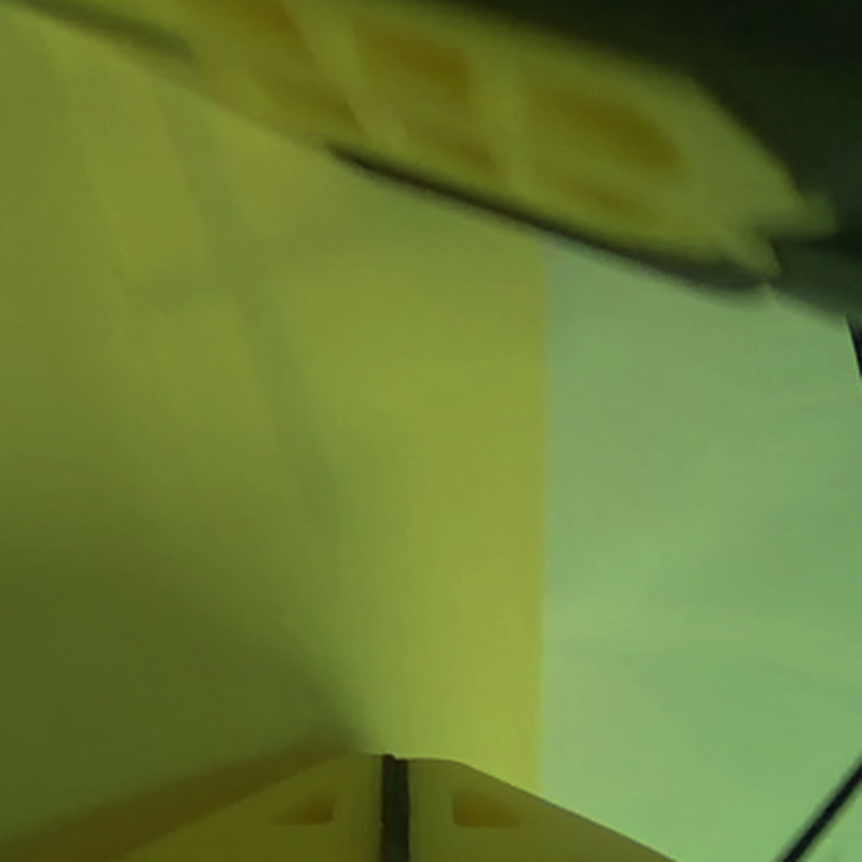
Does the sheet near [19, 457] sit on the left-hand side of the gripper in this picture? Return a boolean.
True
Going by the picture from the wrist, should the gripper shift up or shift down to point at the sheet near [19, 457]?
Up
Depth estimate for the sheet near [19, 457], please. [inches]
Approx. 3.1 in
